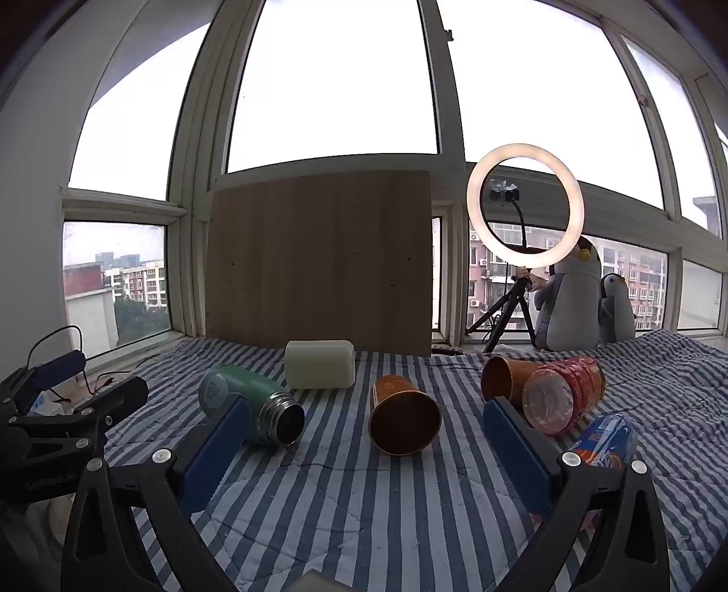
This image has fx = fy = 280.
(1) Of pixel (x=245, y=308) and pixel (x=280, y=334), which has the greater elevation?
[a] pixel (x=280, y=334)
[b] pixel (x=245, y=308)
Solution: b
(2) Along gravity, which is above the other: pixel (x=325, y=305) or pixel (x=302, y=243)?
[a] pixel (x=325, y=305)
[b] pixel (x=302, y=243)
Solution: b
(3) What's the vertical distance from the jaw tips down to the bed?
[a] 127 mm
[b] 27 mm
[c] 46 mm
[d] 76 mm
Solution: a
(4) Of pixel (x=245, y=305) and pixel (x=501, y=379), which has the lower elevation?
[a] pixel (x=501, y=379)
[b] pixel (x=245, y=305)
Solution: a
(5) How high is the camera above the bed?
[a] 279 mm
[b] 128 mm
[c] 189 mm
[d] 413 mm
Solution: c
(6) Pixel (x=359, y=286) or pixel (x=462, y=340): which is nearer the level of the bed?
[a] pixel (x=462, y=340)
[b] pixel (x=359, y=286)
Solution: a
